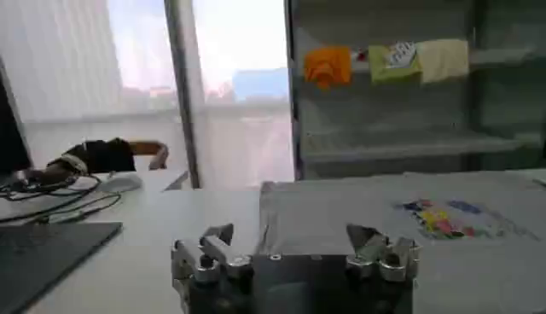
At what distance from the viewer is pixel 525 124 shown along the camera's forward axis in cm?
115.2

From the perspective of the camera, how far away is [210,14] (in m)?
1.700

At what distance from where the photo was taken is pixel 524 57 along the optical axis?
1.115 meters

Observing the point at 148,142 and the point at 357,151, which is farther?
the point at 148,142

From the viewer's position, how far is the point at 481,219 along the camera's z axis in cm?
45.2

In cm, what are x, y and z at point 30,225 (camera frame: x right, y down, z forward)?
(-47.2, 12.6, 54.1)

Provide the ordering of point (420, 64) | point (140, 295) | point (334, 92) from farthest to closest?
point (334, 92)
point (420, 64)
point (140, 295)

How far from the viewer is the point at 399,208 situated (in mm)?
512

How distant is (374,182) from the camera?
2.141 ft

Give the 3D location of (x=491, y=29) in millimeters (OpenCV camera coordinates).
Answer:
(1031, -620, 1320)

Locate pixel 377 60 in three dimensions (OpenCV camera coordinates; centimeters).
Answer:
(41.4, -40.1, 112.0)

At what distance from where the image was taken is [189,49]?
1757 mm

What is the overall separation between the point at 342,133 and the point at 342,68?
50.2 centimetres

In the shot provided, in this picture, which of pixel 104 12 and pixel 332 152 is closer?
pixel 332 152

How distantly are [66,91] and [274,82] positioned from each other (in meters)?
1.413

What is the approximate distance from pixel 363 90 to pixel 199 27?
106.3 centimetres

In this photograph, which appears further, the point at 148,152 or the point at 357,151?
the point at 148,152

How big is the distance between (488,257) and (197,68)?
176.2 centimetres

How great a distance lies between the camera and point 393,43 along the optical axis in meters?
1.480

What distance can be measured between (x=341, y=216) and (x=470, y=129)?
53.06 inches

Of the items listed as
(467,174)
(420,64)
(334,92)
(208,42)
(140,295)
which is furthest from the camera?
(208,42)

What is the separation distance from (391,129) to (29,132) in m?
2.406

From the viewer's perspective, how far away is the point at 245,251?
0.417 meters
